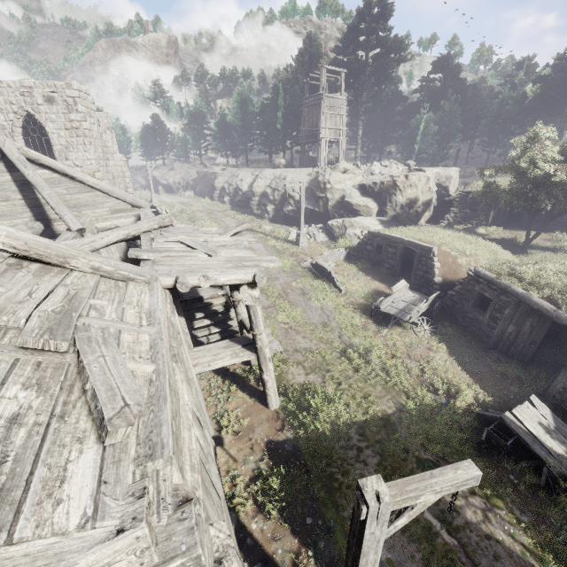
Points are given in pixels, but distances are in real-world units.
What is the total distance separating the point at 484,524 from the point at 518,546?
2.16 feet

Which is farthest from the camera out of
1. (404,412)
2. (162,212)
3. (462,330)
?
(162,212)

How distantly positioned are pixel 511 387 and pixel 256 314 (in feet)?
31.7

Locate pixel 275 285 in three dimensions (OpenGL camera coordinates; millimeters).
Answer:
(-487, -128, -16391)

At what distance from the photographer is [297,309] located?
14.1m

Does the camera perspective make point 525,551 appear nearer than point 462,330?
Yes

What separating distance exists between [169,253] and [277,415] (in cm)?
603

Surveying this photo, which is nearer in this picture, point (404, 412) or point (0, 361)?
point (0, 361)

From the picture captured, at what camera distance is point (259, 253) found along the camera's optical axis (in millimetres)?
20344

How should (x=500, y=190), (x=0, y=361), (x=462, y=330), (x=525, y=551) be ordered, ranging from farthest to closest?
(x=500, y=190)
(x=462, y=330)
(x=525, y=551)
(x=0, y=361)

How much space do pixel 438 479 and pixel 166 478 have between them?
3.01 m

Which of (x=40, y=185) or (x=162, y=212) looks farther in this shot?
(x=162, y=212)

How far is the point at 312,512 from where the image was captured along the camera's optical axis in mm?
6891

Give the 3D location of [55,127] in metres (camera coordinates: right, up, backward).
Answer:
(-13.62, 9.33, -16.92)

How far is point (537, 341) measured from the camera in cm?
1093

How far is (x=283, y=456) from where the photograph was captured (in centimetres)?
802

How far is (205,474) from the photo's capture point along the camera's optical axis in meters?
4.31

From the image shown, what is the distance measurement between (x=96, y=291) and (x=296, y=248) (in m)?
17.8

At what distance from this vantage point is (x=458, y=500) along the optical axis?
23.3 ft

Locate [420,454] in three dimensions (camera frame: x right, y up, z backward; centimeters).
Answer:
(390, -488, -807)

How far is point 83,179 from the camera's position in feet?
39.6

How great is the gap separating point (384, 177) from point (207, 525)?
24418 millimetres

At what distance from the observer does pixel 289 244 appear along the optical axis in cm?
2267
